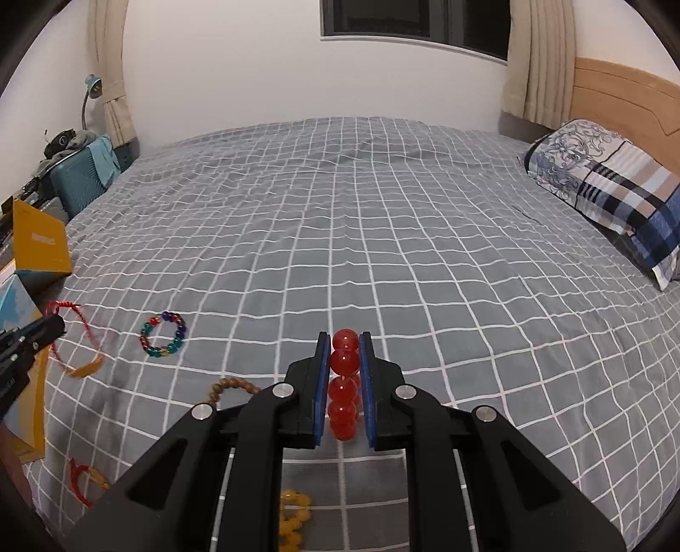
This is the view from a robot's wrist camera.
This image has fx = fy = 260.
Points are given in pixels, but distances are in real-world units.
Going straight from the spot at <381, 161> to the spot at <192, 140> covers 81.8 centimetres.
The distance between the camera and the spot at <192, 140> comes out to 86.6 centimetres.
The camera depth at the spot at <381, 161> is 68.8 centimetres.
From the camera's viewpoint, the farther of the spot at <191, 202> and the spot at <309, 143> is the spot at <309, 143>.
